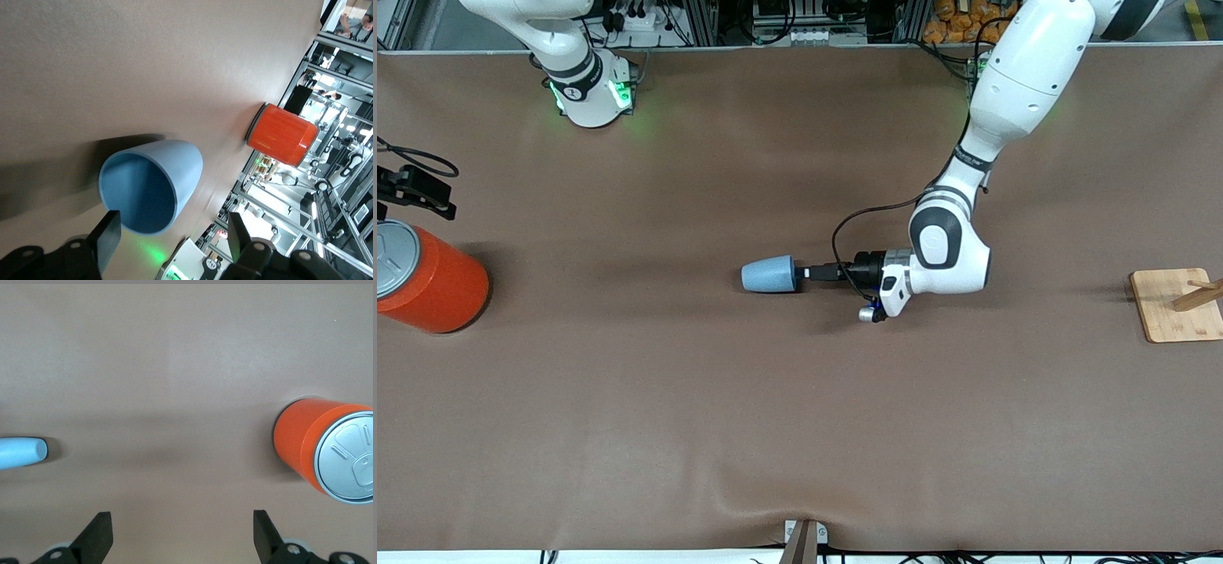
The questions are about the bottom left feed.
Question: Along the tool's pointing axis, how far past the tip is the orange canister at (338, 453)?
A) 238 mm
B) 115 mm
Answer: A) 238 mm

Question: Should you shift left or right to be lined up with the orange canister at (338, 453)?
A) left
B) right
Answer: B) right

